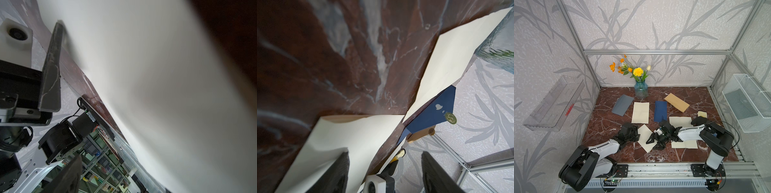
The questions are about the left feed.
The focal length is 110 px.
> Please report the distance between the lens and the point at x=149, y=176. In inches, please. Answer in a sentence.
Along the camera's viewing axis, the point at x=149, y=176 is 9.1 in out.
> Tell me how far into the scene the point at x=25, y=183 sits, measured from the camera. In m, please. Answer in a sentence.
The point at x=25, y=183 lies at roughly 0.241 m from the camera.
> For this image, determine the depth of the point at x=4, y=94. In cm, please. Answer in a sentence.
The depth of the point at x=4, y=94 is 9.6 cm.
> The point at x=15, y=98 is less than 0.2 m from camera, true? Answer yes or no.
Yes
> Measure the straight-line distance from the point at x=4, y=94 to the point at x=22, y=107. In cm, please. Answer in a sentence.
The actual distance between the point at x=4, y=94 and the point at x=22, y=107 is close to 2.3 cm.
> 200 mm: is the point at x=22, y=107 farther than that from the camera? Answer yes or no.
No
